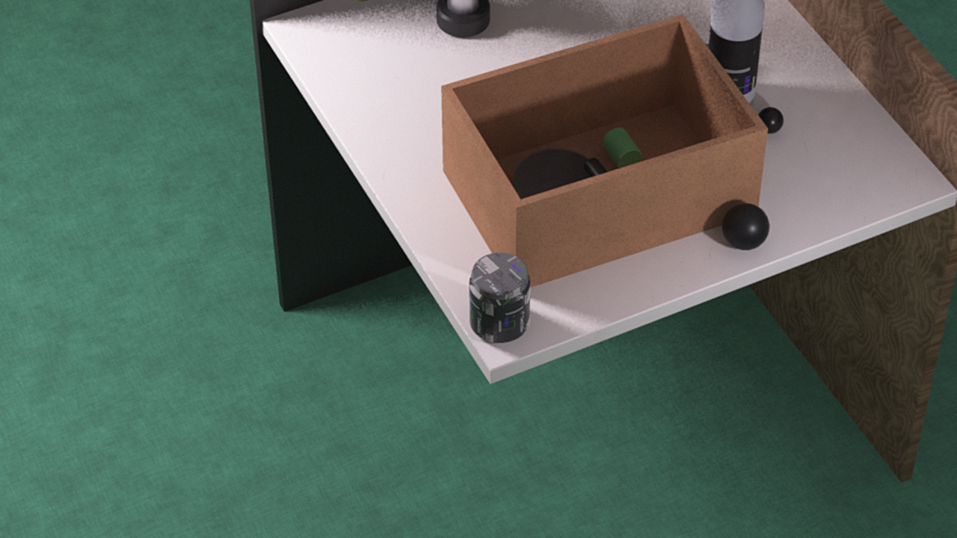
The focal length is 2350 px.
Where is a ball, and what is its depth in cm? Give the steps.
Location: (745, 226)
Edge pixels: (722, 226), (768, 226)
Span in the image = 768 - 722 = 46 px
Physical span ~ 6.4 cm
Depth = focal length * physical span / span in the image = 2350 * 6.4 / 46 = 327.0 cm
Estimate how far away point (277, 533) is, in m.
3.83
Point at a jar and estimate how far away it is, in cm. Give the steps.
Location: (499, 297)
Edge pixels: (499, 252), (499, 342)
Span in the image = 342 - 252 = 90 px
Physical span ~ 12.3 cm
Depth = focal length * physical span / span in the image = 2350 * 12.3 / 90 = 321.2 cm
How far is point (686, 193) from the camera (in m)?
3.27
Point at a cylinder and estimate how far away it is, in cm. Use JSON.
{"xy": [621, 148], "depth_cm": 340.8}
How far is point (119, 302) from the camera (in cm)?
417.5
